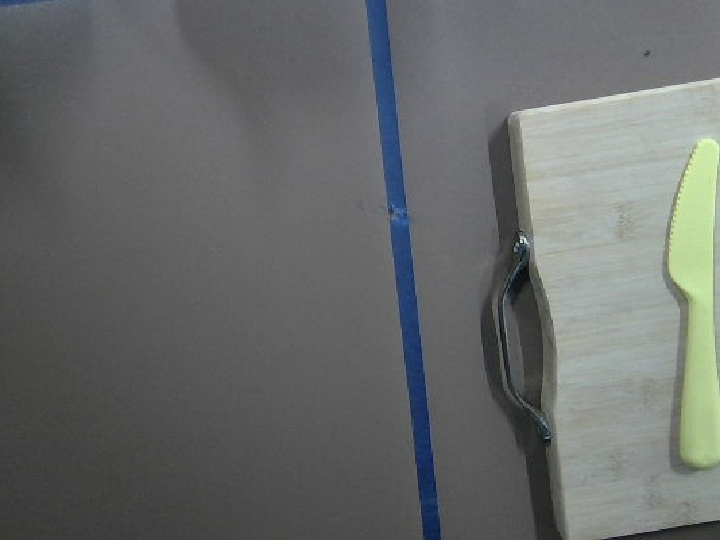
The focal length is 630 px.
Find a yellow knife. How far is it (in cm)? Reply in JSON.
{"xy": [693, 219], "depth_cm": 31.2}
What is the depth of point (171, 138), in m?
0.32
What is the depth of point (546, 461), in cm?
33.8
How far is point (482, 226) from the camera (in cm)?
32.6
